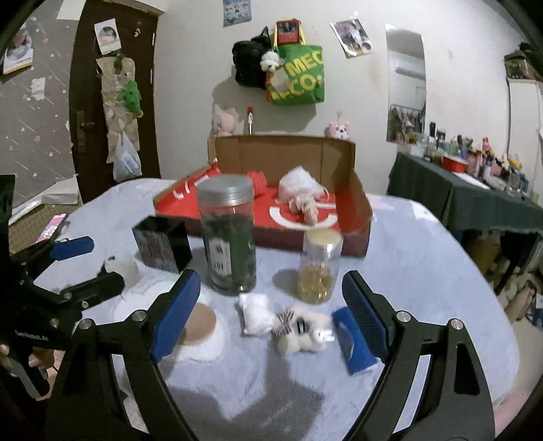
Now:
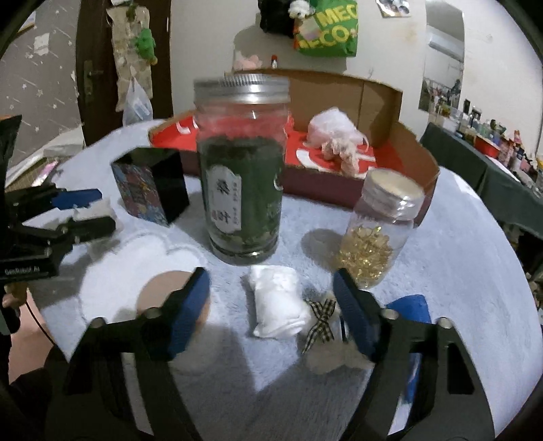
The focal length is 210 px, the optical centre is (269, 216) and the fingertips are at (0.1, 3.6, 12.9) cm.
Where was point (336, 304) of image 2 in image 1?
[294, 313]
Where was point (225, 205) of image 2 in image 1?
[221, 259]
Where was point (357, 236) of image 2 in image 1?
[307, 271]
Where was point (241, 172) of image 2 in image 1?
[229, 240]
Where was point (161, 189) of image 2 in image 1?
[174, 248]
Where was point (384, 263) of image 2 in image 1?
[327, 287]
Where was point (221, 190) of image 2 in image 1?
[218, 251]
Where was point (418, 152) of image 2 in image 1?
[362, 198]
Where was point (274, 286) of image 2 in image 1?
[254, 305]
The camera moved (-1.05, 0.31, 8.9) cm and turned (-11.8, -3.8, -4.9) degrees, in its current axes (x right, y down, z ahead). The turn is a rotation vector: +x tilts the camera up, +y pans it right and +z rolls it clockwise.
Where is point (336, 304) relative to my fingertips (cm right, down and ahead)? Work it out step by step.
In image 1: (294, 313)
Lens distortion: too large to triangulate
Depth by eye ≈ 11.7 cm
Right of the camera ≈ 4.2 cm
Down from the camera ≈ 5.5 cm
From the fingertips = (right, down, depth) - fingertips = (4.2, 5.5, 11.7) - (0.1, 3.6, 12.9) = (4.1, 1.9, -1.2) cm
Would the fingertips close on that exact spot? maybe
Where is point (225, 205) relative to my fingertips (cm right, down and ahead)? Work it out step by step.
In image 1: (221, 259)
Lens distortion: too large to triangulate
Depth by eye ≈ 12.3 cm
Right of the camera = (x - centre x) · depth / focal length = (225 - 269) · 12.3 / 210 = -2.6 cm
Down from the camera = (y - centre y) · depth / focal length = (205 - 216) · 12.3 / 210 = -0.6 cm
From the fingertips = (right, down, depth) - fingertips = (-2.6, -0.6, 12.3) - (0.1, 3.6, 12.9) = (-2.7, -4.2, -0.6) cm
Would the fingertips close on that exact spot? no
